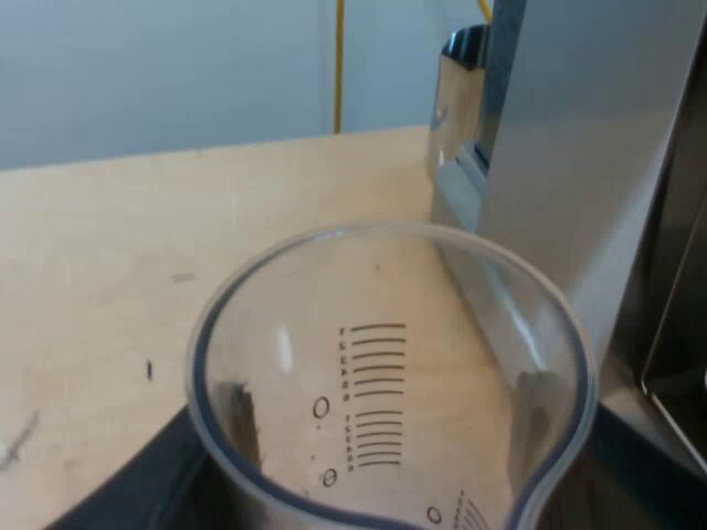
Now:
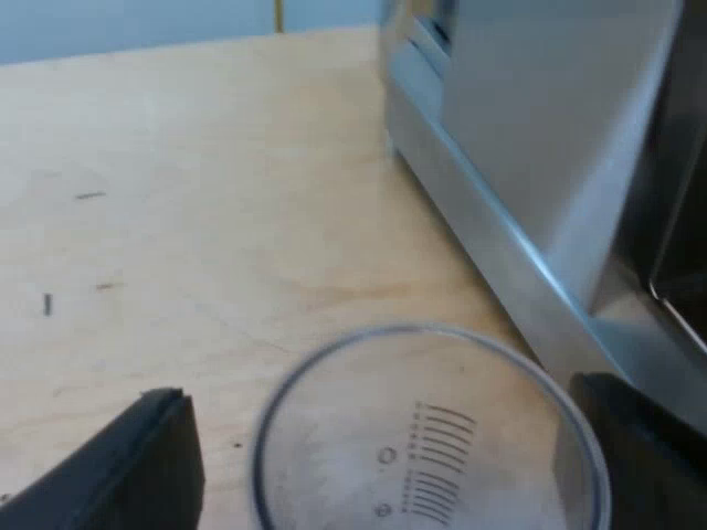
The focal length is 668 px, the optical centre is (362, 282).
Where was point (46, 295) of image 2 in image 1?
[148, 363]
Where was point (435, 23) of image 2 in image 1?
[476, 147]
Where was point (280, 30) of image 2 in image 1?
[340, 107]
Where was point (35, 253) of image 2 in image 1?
[139, 326]
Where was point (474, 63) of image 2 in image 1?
[503, 189]
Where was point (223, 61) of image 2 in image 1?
[294, 157]
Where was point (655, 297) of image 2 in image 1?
[645, 392]
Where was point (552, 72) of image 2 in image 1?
[561, 210]
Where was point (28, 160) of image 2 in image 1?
[132, 244]
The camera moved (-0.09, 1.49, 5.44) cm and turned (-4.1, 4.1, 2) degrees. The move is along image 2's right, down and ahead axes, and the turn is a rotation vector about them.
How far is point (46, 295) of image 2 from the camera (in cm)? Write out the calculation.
In image 1: (148, 363)
Lens distortion: small
Corrected for the turn = (148, 363) rotated by (4.1, -4.1, -2) degrees = (98, 325)
Disparity in x = 98 − 46 = 52 px
Pixels from centre = 98 − 362 = -264 px
Depth = (focal length × move right − pixels from centre × move ahead) ÷ disparity = (668 × (-0.09) − (-264) × 5.44) ÷ 52 = (-60.12 − (-1436.16)) ÷ 52 = 1376.04 ÷ 52 = 26.5 cm
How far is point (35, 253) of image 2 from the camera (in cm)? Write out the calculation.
In image 1: (139, 326)
Lens distortion: small
Corrected for the turn = (139, 326) rotated by (4.1, -4.1, -2) degrees = (86, 287)
Disparity in x = 86 − 35 = 51 px
Pixels from centre = 86 − 362 = -276 px
Depth = (focal length × move right − pixels from centre × move ahead) ÷ disparity = (668 × (-0.09) − (-276) × 5.44) ÷ 51 = (-60.12 − (-1501.44)) ÷ 51 = 1441.32 ÷ 51 = 28.3 cm
